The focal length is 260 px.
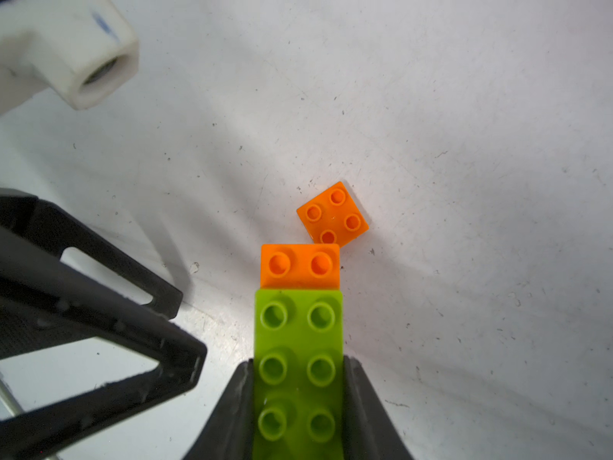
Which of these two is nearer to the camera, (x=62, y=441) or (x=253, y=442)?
(x=62, y=441)

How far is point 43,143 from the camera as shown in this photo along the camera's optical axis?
157mm

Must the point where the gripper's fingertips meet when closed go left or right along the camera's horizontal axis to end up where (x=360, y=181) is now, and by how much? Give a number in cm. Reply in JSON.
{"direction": "right", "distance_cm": 3.2}

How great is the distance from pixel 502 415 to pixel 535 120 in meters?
0.151

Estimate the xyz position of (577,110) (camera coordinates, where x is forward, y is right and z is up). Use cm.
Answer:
(14.8, 15.1, 6.2)

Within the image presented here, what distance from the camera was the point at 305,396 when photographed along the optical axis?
0.282 feet

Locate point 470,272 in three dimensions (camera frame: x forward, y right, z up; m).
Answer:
(0.143, 0.089, -0.022)

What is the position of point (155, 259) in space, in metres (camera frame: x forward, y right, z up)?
(0.150, -0.090, -0.016)

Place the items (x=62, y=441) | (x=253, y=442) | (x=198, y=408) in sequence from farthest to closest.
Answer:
(x=198, y=408) → (x=253, y=442) → (x=62, y=441)

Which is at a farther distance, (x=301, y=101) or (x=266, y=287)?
(x=301, y=101)

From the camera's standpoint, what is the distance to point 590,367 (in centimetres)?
13.8

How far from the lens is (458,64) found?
152 millimetres

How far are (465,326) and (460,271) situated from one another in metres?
0.028

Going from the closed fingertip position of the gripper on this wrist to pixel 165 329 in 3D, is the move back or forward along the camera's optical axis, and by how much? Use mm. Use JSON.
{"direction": "back", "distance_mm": 20}

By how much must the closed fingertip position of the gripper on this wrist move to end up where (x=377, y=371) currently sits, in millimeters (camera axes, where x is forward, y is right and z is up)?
(46, 40, -21)

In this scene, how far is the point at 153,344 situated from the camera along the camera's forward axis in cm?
7.5

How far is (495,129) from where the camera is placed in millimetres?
149

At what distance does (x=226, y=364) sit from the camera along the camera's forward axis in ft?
0.474

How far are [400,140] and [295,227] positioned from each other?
0.077m

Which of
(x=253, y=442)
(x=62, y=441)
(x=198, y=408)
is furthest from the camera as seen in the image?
(x=198, y=408)

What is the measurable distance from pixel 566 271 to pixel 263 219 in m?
0.167

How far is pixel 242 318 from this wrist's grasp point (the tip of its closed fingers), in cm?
6.2

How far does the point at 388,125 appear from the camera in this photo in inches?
5.94

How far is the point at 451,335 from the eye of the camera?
5.57 inches

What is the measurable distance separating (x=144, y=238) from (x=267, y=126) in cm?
9.6

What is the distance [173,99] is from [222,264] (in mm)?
99
